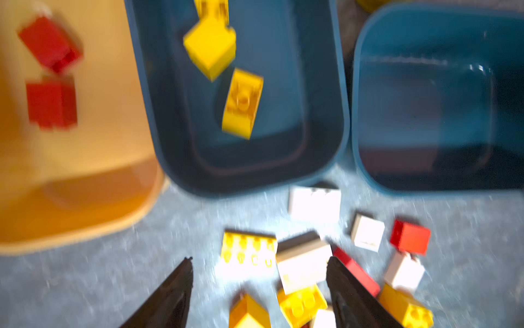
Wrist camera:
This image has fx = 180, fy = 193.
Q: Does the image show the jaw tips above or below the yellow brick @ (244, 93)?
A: Below.
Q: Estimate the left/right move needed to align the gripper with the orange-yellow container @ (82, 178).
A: Left by 0.190 meters.
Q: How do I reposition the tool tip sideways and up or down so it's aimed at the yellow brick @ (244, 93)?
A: Left by 0.014 meters; up by 0.061 meters.
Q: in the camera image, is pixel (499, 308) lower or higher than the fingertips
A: Lower.
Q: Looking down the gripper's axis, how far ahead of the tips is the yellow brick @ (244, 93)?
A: 0.140 meters.
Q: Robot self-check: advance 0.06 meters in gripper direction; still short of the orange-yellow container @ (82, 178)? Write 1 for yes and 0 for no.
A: 1
